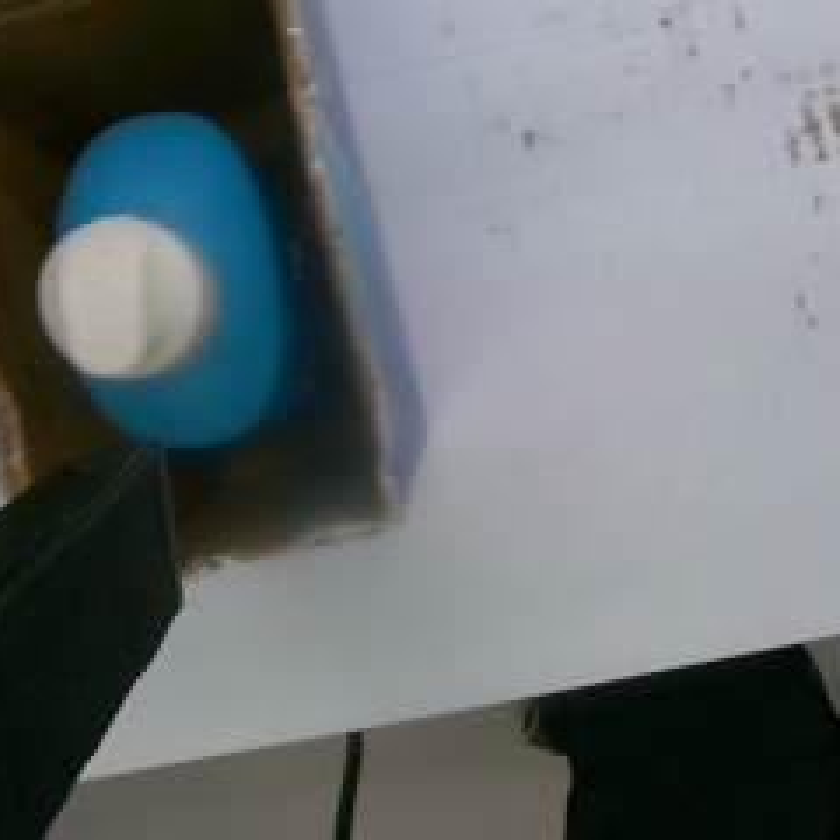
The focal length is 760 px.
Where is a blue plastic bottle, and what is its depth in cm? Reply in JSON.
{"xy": [166, 288], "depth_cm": 15.0}
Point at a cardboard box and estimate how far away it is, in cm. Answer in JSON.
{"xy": [5, 78], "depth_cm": 22.3}
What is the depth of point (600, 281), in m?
0.34
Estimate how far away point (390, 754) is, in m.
1.10
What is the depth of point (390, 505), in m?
0.19
